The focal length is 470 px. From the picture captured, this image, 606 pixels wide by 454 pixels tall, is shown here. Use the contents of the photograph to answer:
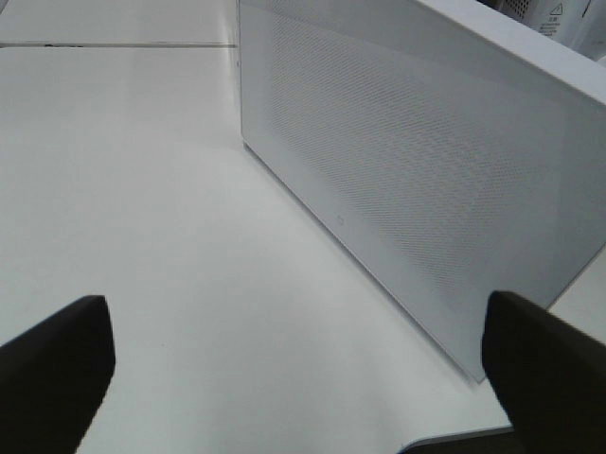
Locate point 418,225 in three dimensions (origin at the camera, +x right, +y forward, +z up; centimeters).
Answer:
(7.6, 30.1, -1.2)

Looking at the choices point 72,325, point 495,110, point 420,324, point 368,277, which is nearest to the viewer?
point 72,325

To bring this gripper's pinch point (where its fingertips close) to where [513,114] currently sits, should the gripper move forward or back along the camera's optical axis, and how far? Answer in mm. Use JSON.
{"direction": "forward", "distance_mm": 91}

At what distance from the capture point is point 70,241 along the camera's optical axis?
1.420 feet

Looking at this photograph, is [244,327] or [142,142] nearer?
[244,327]

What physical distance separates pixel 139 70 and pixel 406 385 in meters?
0.499

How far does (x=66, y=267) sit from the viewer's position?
414mm

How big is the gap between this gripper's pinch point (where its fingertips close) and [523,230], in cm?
15.8

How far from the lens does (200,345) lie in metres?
0.373

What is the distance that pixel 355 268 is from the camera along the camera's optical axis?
1.407 ft

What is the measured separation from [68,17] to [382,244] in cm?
60.9

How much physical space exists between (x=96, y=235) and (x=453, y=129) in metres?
0.340

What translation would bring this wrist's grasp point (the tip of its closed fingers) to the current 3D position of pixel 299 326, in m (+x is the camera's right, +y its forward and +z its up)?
(-0.001, 0.268, -0.068)

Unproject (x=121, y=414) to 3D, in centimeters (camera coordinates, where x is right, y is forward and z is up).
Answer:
(-12.8, 33.7, -14.9)

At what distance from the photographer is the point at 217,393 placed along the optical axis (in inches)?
13.77

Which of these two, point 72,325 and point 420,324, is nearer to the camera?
point 72,325

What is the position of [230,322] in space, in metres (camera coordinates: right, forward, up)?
(-0.059, 0.388, -0.096)

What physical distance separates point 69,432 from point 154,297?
311 millimetres

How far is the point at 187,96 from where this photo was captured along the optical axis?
58.5 cm

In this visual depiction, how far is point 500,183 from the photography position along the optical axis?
232 mm

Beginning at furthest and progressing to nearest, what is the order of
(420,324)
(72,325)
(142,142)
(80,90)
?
(80,90) > (142,142) > (420,324) > (72,325)

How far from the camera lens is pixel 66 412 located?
9.8 cm

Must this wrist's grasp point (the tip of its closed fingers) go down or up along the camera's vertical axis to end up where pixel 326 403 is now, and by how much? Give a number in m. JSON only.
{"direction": "down", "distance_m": 0.115}

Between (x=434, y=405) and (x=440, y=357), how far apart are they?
0.129 ft

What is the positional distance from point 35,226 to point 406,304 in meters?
0.345

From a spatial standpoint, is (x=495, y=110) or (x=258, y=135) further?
(x=258, y=135)

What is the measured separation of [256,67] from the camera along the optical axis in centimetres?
42.0
